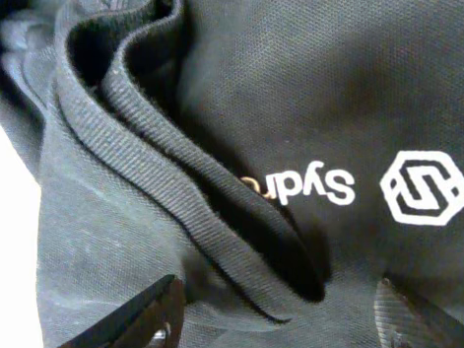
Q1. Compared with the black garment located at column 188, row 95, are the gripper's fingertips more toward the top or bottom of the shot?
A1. bottom

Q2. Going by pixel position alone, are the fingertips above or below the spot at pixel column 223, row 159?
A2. below

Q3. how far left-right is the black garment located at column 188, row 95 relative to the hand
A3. left 2.9 cm

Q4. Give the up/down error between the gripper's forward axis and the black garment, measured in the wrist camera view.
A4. up 5.2 cm

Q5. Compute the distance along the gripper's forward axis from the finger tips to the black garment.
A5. 3.0 cm

